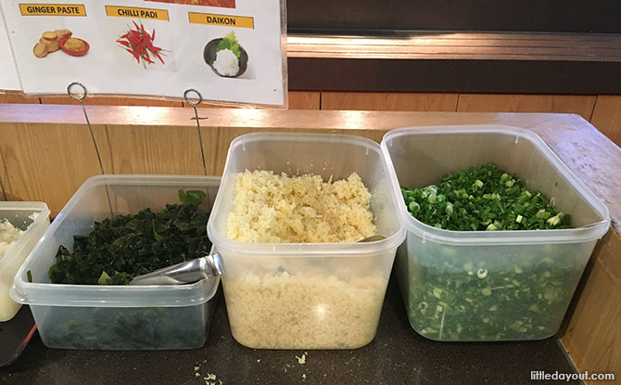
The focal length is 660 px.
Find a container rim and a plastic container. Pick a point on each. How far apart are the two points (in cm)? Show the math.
Container rim: pixel (498, 236), depth ≈ 61.0 cm
Plastic container: pixel (489, 259), depth ≈ 62.4 cm
Difference across the image ≈ 2.3 cm
Depth difference = 62.4 − 61.0 = 1.4 cm
Total distance = √(difference across the image² + depth difference²) = √(2.3² + 1.4²) = 2.7 cm
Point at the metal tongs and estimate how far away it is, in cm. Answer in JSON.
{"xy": [183, 272], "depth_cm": 64.6}
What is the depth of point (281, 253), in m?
0.607
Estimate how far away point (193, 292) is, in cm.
63.9
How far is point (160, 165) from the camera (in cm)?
81.2
